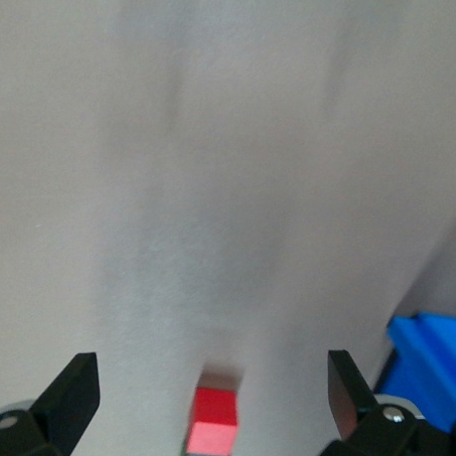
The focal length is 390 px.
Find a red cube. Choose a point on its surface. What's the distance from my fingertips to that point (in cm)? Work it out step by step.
Where the fingertips would meet: pixel (213, 357), depth ≈ 16.4 cm
Red cube: pixel (212, 425), depth ≈ 29.8 cm
Forward = object depth - fingertip depth = 29.8 - 16.4 = 13.4 cm
Right of the fingertips ≈ -0.9 cm
Down from the fingertips ≈ 10.2 cm
Total distance = sqrt(forward^2 + right^2 + down^2) = sqrt(13.4^2 + (-0.9)^2 + 10.2^2) = 16.9 cm
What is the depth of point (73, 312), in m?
0.295
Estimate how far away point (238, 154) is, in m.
0.258
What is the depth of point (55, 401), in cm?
11.5
